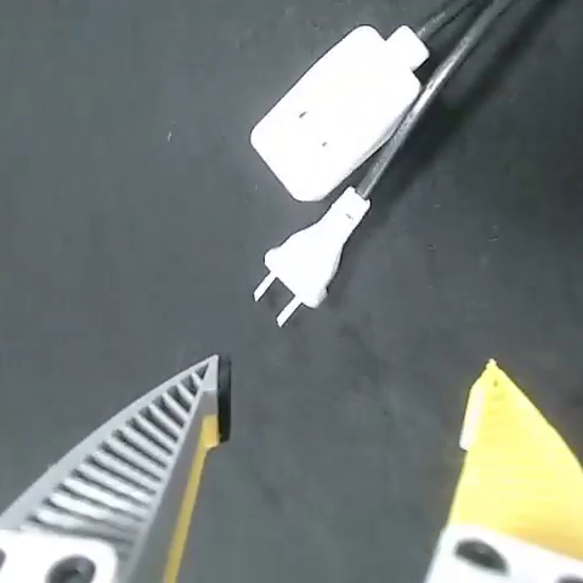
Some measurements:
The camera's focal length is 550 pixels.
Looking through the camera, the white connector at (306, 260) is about 18.4 cm away.
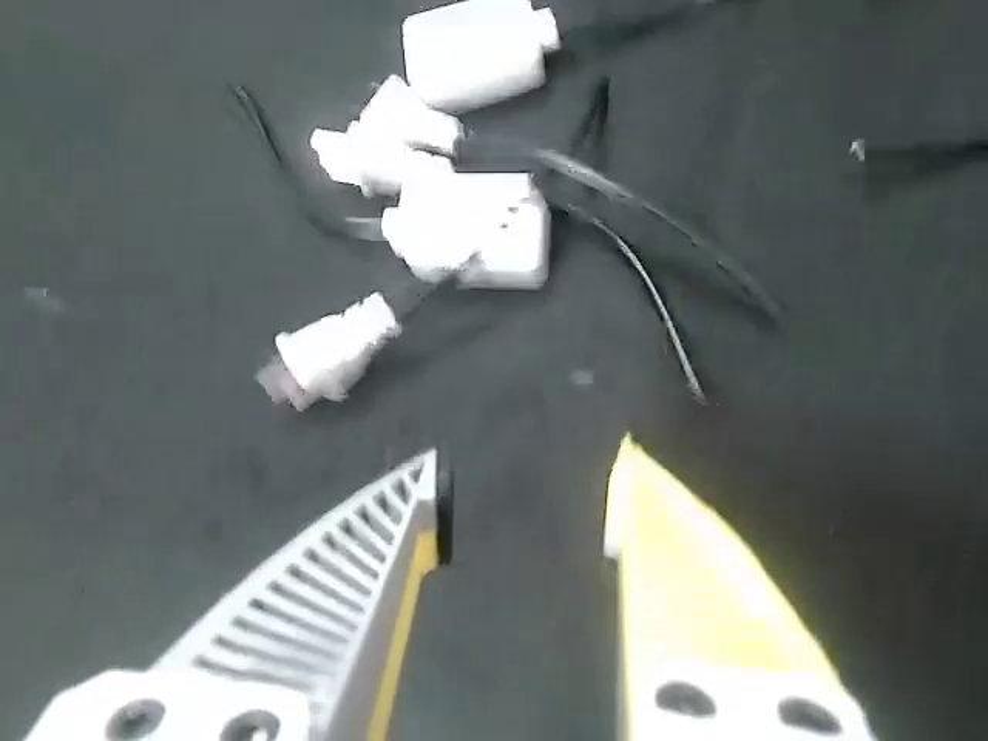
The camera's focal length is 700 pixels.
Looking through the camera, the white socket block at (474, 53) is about 26.9 cm away.
